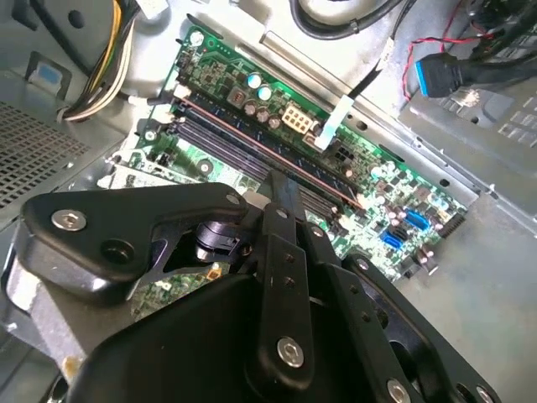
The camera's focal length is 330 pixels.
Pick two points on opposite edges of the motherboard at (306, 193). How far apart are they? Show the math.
Physical span ~ 23.5 cm
Edge pixels: (166, 112), (436, 268)
Span in the image = sqrt((436 - 166)**2 + (268 - 112)**2) = 312 px
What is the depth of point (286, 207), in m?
0.14
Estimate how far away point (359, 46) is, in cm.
21.7
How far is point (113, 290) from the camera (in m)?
0.07
